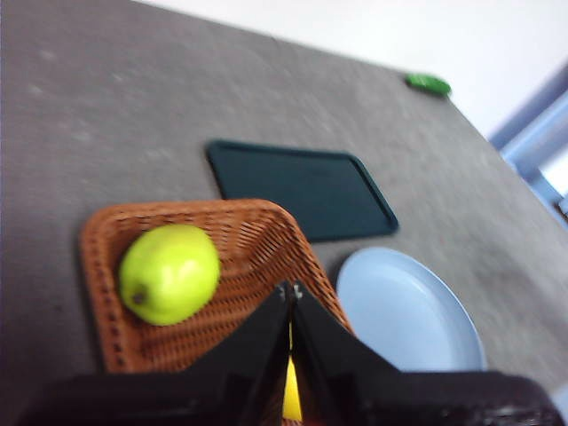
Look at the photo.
### Gust hitting the green apple on its centre-facing side: would it move left or right in the photo?
A. right
B. left
B.

### Before grasping, the arm should get the green apple into the image centre. Should the camera yaw left or right?
A. right
B. left
B.

